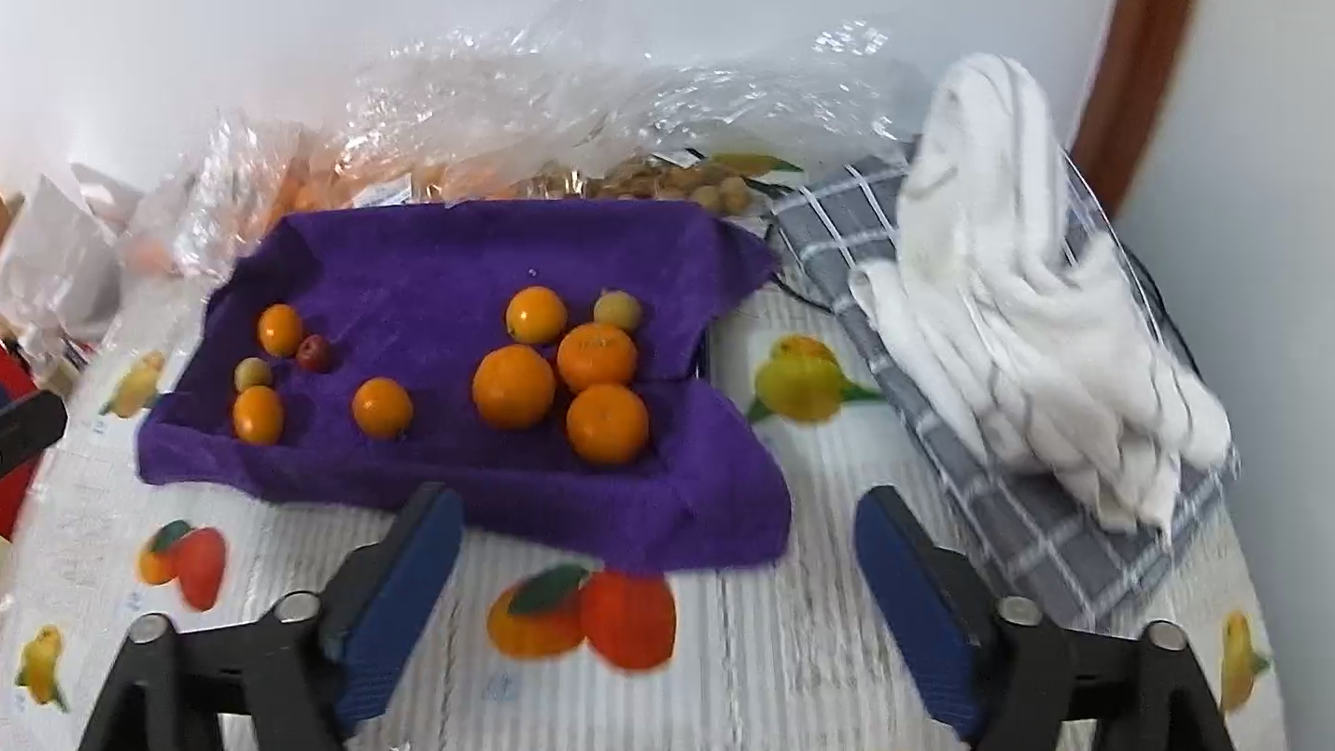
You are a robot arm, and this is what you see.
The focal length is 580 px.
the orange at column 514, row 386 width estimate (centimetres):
4.3
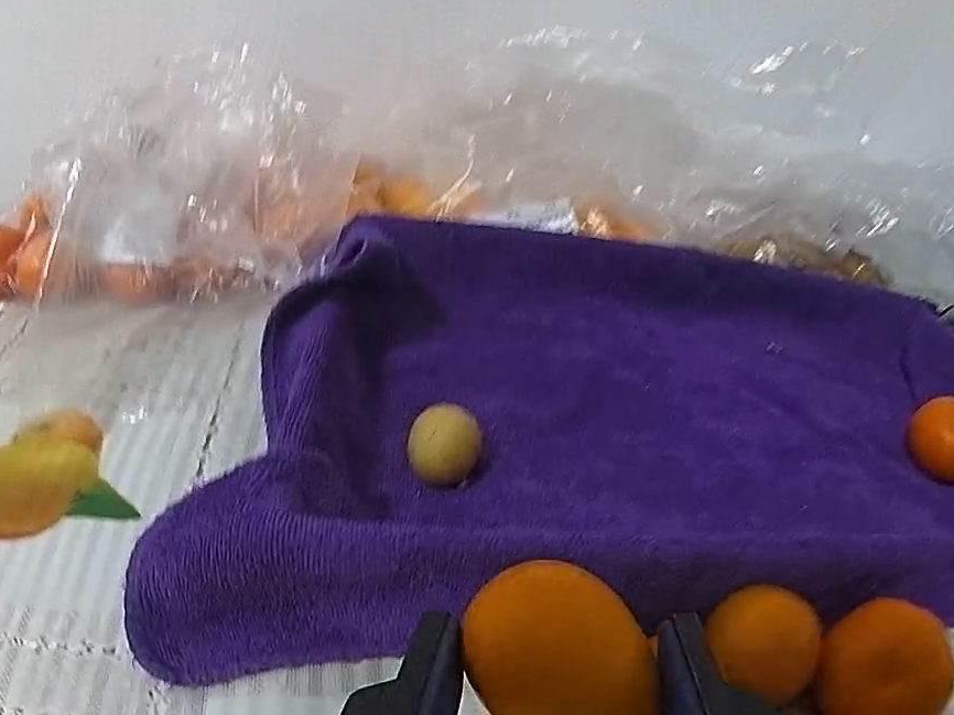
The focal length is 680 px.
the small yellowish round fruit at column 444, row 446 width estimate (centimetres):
2.4
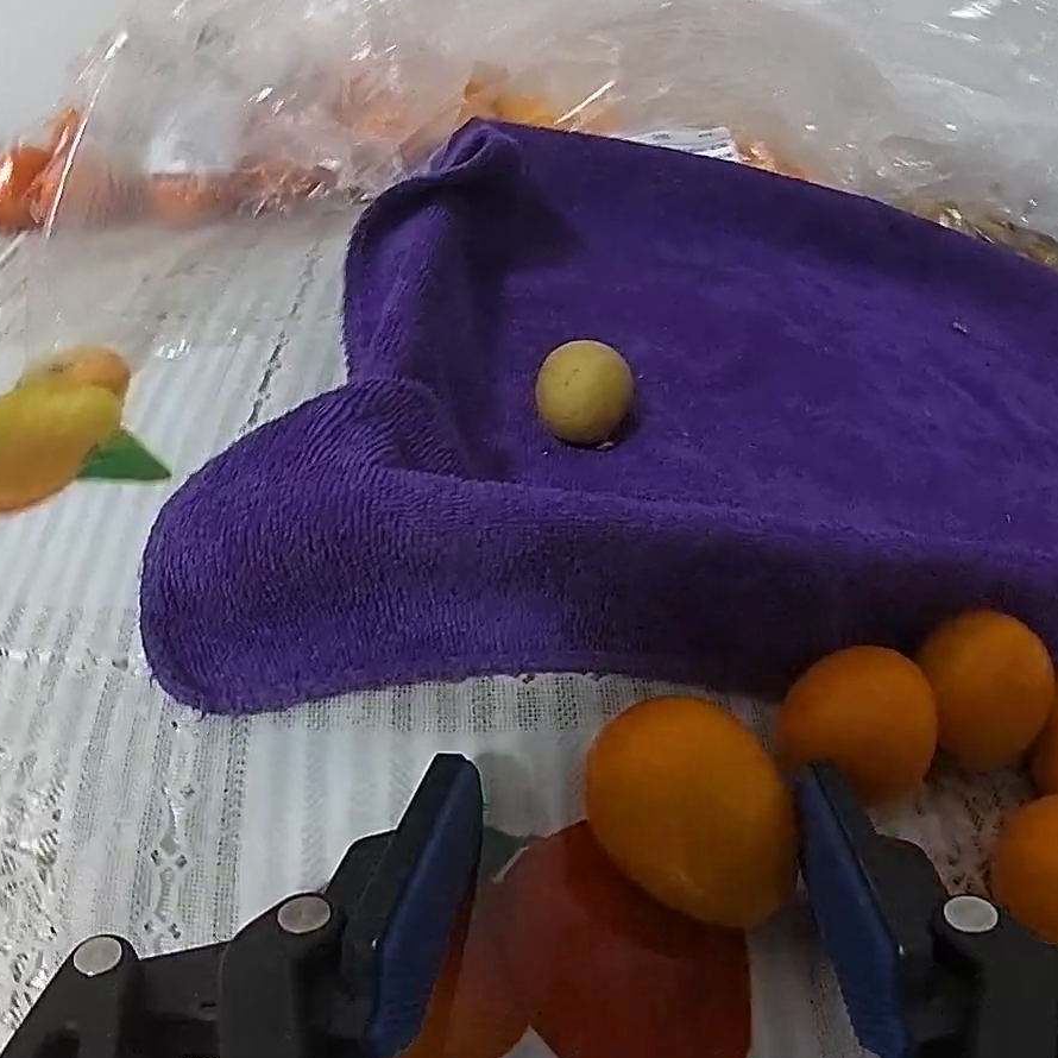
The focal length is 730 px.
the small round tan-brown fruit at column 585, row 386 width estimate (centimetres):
2.3
